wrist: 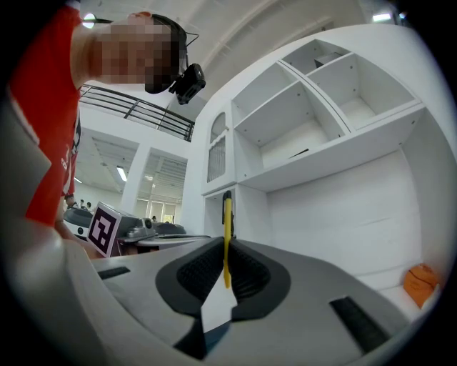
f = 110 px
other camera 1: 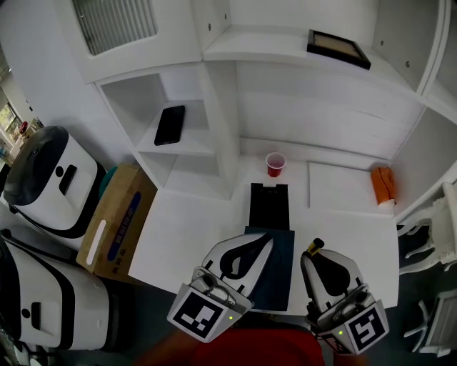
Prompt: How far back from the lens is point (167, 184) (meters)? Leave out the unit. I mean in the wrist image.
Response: 3.40

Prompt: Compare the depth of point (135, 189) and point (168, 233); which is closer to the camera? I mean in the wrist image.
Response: point (168, 233)

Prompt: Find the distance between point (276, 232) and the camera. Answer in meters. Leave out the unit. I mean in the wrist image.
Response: 0.47

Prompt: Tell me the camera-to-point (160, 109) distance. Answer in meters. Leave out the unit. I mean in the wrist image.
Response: 1.93

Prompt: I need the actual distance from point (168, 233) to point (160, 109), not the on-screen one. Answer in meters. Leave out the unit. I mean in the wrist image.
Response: 2.58

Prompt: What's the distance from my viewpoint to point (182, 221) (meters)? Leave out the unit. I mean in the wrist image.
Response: 1.50

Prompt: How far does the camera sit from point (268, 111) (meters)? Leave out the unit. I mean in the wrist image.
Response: 0.43

